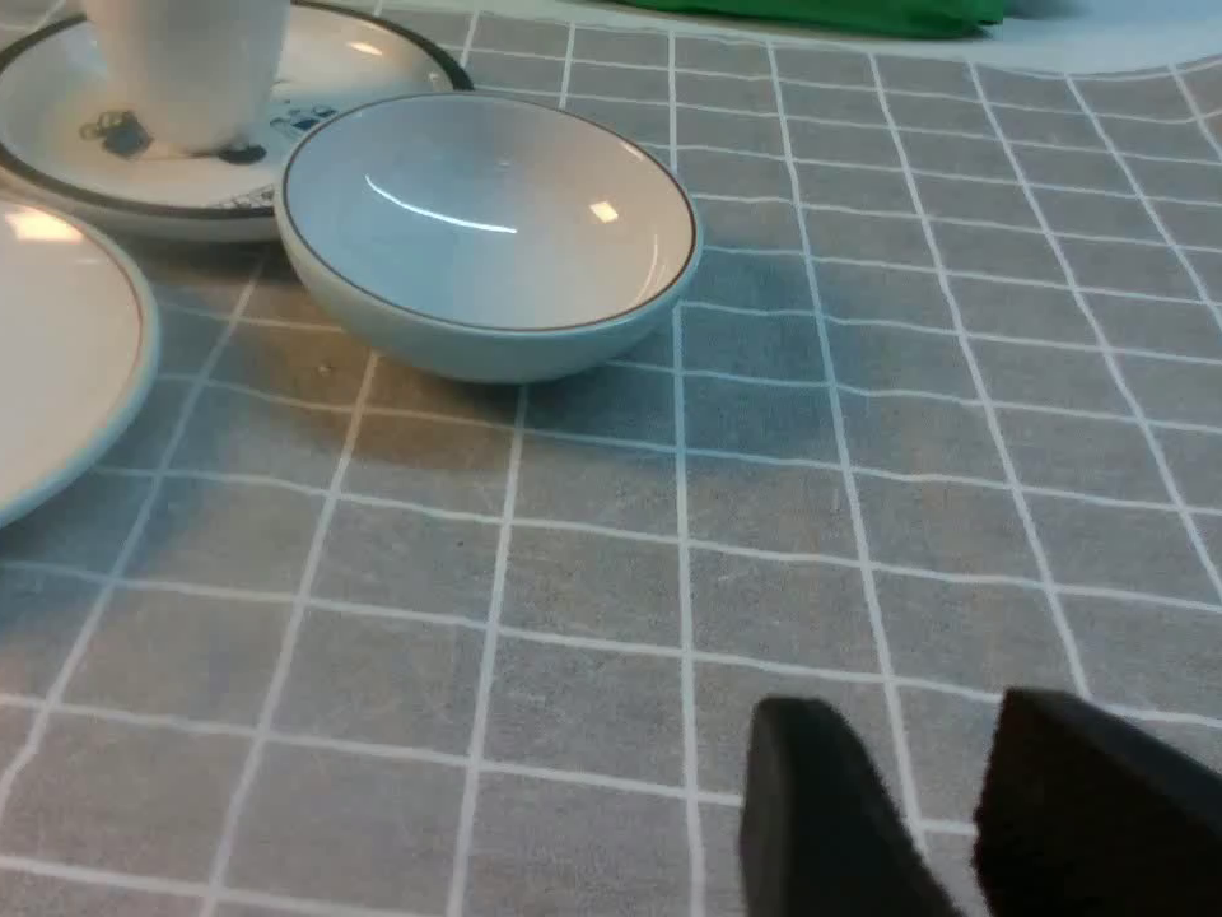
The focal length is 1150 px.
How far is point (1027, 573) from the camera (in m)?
0.312
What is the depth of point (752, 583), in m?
0.304
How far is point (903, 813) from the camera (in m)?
0.255
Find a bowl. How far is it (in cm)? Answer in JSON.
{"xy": [486, 229], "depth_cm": 39.2}
